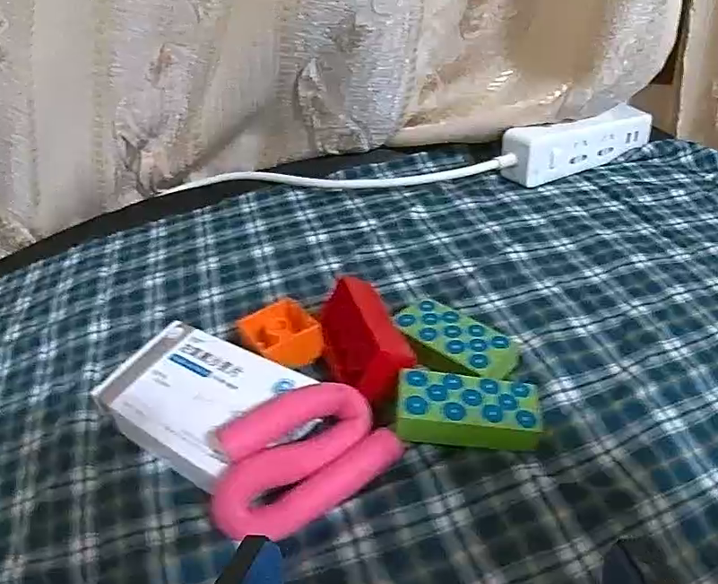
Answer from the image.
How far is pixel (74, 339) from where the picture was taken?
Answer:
12.5 inches.
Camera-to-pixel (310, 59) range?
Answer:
15.6 inches.
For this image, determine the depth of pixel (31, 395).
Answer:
11.1 inches.
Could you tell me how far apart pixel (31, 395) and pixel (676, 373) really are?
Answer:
14.0 inches.
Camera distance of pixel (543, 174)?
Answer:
17.0 inches.
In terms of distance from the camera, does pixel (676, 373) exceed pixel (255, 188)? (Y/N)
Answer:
N.
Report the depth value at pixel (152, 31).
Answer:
15.1 inches.
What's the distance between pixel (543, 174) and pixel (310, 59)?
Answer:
8.1 inches.
